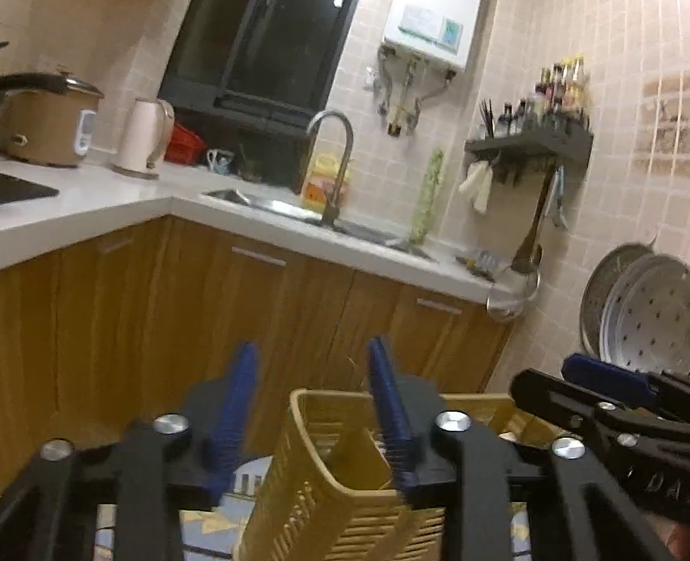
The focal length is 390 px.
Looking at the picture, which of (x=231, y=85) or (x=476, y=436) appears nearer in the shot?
(x=476, y=436)

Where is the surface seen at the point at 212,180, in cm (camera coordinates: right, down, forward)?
(-47.1, -35.5, 131.0)

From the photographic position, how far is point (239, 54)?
139.0 cm

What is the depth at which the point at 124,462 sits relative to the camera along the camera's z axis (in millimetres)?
63

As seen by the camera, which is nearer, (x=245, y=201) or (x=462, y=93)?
(x=245, y=201)

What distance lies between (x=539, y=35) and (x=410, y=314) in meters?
1.211

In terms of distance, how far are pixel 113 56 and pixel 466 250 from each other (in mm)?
1513

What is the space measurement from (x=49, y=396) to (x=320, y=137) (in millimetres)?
1268

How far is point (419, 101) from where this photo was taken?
4.653 feet

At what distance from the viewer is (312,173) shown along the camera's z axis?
4.686 ft

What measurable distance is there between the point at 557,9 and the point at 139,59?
157.8 cm

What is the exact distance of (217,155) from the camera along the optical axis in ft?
4.754

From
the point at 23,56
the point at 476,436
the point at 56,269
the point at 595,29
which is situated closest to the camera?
the point at 476,436

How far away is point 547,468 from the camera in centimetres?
7.1

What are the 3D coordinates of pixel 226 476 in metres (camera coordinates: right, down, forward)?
(-0.025, 0.043, 0.074)

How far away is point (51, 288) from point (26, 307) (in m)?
0.065

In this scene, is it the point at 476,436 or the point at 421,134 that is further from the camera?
the point at 421,134

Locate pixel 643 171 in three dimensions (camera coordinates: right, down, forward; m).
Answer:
(0.688, -0.228, 0.673)

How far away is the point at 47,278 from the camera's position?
0.464 meters

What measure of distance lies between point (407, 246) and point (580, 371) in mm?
1203

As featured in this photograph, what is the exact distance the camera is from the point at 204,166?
1.468 m

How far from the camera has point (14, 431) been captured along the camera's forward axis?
1.365ft

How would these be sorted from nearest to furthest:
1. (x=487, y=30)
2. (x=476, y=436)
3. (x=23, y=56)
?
(x=476, y=436)
(x=23, y=56)
(x=487, y=30)
